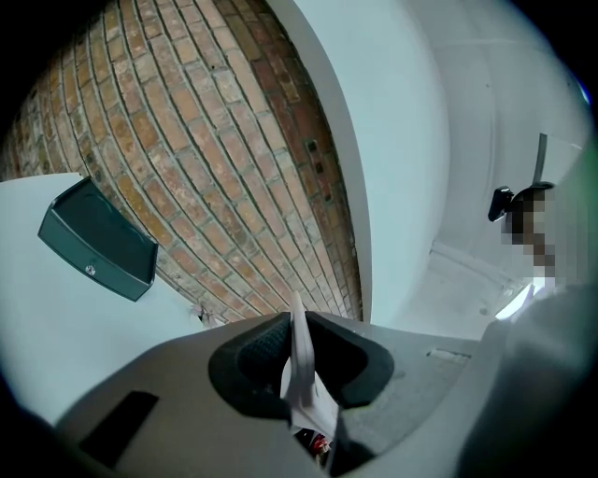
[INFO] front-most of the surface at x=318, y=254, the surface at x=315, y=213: The surface at x=315, y=213.
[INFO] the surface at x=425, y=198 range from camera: 77.2 cm.
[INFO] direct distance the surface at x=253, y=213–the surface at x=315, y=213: 23.3 cm.
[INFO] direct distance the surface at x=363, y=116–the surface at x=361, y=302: 126.8 cm.
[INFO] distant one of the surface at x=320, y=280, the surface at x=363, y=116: The surface at x=320, y=280.
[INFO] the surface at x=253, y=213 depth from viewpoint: 41.7 cm.
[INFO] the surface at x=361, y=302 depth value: 112.3 cm.
